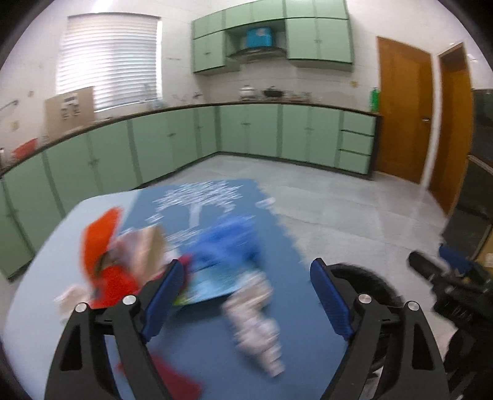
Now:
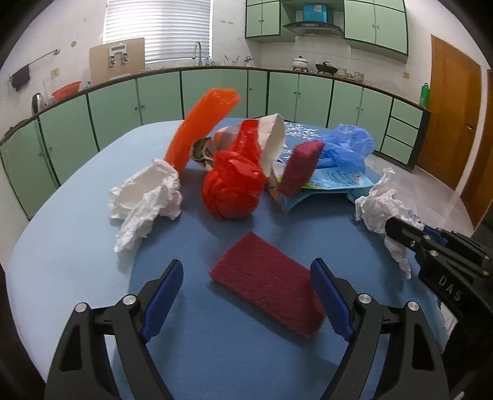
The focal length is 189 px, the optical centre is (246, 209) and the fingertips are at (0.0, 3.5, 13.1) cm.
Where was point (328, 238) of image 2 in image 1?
[203, 343]
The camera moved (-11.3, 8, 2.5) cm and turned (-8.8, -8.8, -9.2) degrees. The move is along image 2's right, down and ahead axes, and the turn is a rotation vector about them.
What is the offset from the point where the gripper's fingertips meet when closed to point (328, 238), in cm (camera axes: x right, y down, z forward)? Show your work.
Match in image 1: (203, 343)
Lens distortion: too large to triangulate
Estimated depth ~ 16.4 cm
Right of the camera ~ 7.7 cm
Down from the camera ~ 2.8 cm
Offset = (right, down, depth) - fingertips = (7.7, 2.8, 16.4) - (0.0, 3.5, 13.1) = (7.7, -0.7, 3.3) cm
Between the fingers? no
